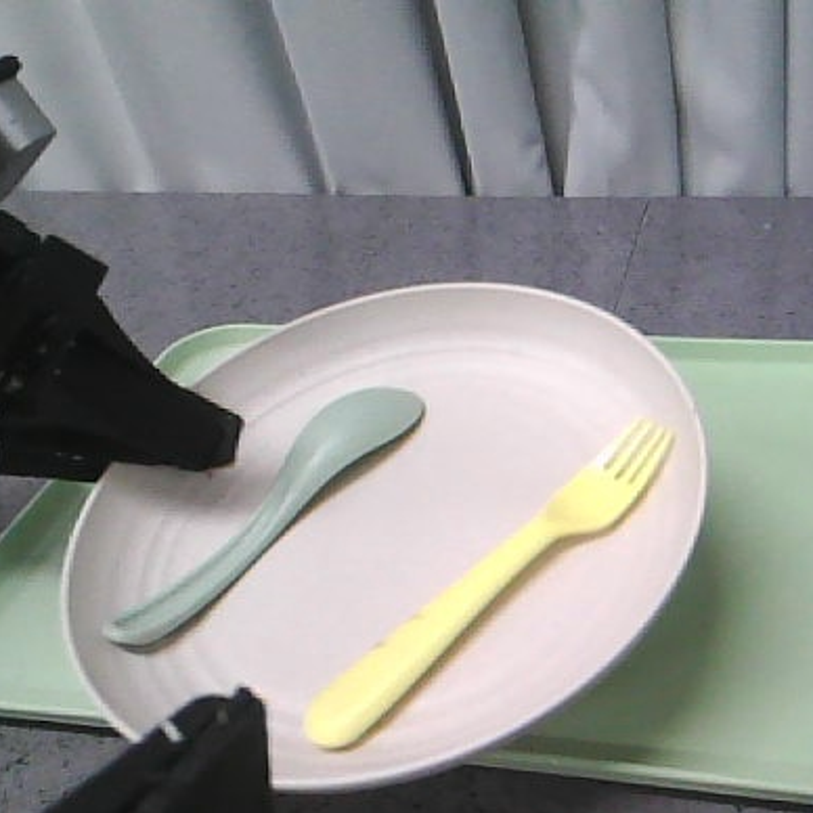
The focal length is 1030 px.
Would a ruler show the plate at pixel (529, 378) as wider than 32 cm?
No.

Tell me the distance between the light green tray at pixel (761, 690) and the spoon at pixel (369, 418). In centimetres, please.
That's roughly 18.1 cm.

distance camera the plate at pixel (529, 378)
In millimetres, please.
Estimated at 412 mm.

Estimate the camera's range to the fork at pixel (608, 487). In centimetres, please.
Approximately 36.3 cm.

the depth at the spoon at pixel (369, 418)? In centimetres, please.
Maybe 40.7 cm.

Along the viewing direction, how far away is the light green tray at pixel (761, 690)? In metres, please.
0.362 m from the camera.

